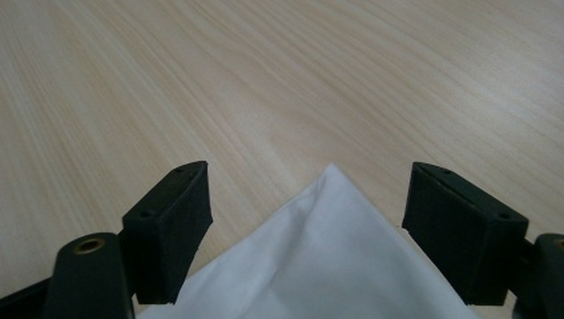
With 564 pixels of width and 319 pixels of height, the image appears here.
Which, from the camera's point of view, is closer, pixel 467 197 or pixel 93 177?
pixel 467 197

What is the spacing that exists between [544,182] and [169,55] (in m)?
0.232

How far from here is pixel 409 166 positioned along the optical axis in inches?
6.05

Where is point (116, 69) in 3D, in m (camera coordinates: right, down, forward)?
(-0.107, -0.058, 0.186)

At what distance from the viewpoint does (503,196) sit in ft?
0.481

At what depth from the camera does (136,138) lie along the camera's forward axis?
16.2 centimetres

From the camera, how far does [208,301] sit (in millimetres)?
121

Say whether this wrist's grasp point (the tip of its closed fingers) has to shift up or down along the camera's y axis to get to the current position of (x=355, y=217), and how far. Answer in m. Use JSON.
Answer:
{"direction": "down", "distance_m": 0.022}

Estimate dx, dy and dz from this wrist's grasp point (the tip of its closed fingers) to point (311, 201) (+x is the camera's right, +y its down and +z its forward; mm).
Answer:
(6, 14, 32)

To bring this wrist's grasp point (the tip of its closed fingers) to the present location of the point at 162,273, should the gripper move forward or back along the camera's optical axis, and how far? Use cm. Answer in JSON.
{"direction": "back", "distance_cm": 4.7}

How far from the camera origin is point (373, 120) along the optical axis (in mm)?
168

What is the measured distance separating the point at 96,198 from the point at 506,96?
0.242m

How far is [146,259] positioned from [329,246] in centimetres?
8.8

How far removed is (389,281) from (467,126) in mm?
103

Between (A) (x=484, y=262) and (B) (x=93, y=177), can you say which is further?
(B) (x=93, y=177)

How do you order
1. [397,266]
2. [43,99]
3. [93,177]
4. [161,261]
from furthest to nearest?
[43,99]
[93,177]
[397,266]
[161,261]

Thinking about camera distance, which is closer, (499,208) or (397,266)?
(499,208)

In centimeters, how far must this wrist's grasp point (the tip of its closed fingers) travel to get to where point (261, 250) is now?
4.4

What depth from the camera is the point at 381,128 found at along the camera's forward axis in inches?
6.50

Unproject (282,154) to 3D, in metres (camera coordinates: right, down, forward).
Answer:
(0.001, -0.002, 0.157)

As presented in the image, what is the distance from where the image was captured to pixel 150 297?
0.222ft

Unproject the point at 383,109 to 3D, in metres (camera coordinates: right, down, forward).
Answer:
(0.061, -0.030, 0.172)

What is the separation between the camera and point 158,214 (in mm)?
64

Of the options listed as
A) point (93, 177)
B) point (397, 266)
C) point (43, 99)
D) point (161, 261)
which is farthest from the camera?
point (43, 99)

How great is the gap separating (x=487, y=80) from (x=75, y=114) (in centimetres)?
25.6

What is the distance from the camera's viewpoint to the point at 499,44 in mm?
200
